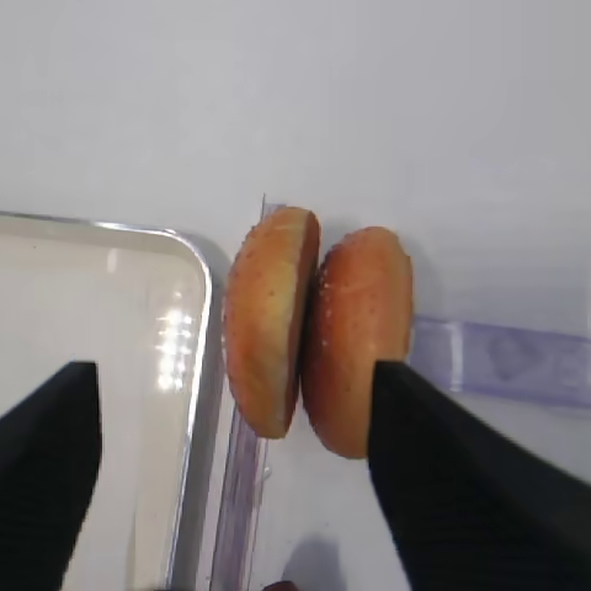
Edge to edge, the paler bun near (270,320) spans 28 millimeters.
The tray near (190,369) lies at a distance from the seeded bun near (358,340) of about 124 millimeters.
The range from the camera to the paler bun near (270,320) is 197 millimeters.
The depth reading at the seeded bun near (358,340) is 208 millimeters.
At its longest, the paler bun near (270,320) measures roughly 83 millimeters.
